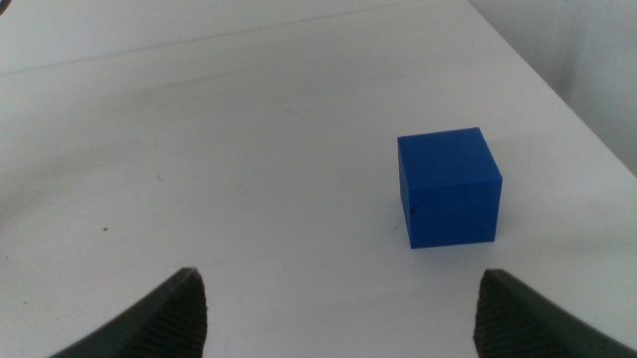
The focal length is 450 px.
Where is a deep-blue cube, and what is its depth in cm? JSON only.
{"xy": [450, 173], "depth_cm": 25.0}
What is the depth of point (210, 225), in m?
0.32
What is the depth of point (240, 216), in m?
0.33
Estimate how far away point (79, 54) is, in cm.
61.7
